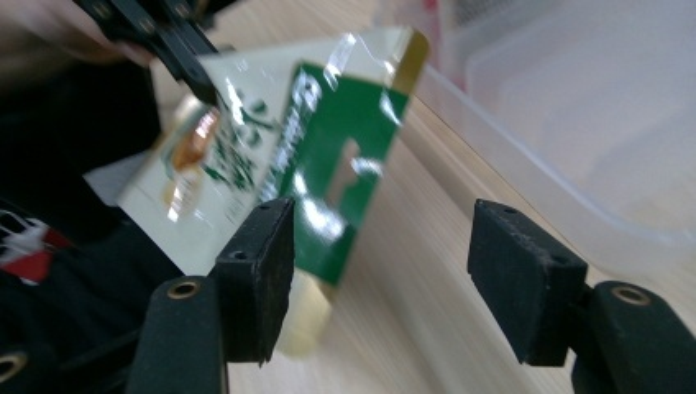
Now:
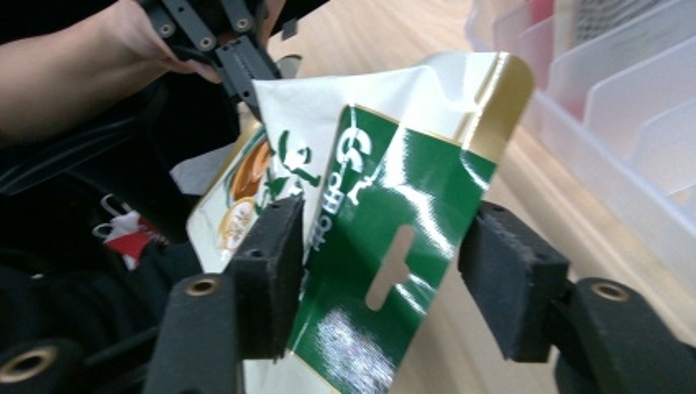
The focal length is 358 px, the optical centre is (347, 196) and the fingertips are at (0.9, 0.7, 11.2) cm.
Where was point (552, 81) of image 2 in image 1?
[443, 60]
